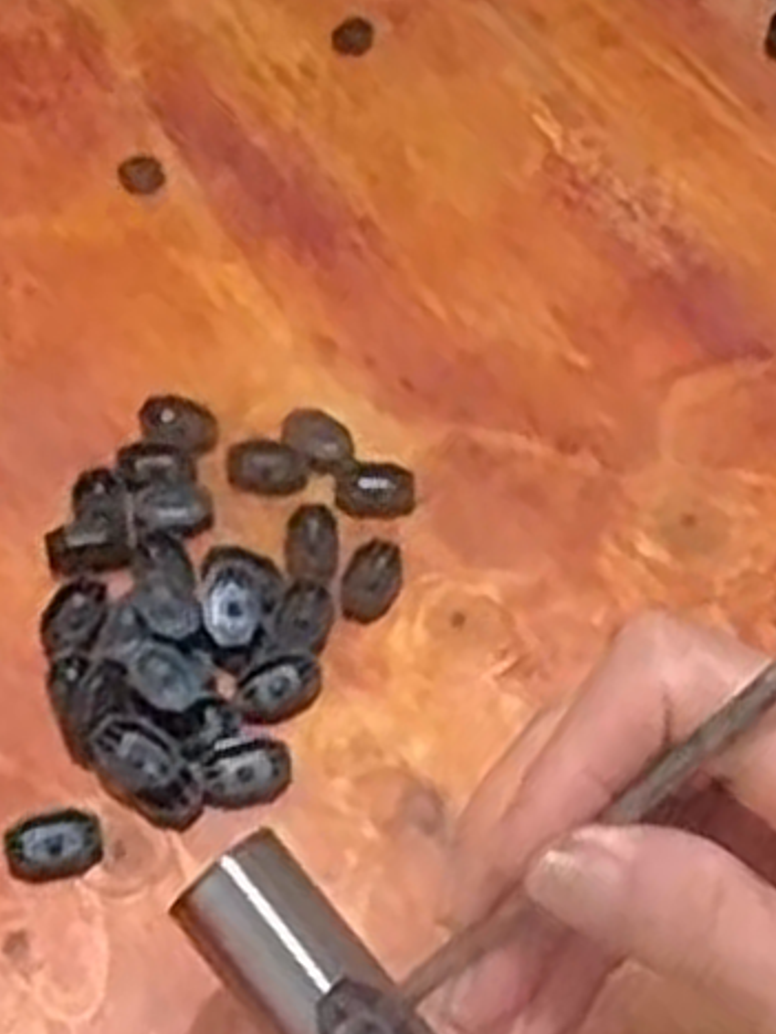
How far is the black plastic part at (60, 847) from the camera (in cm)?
40.6
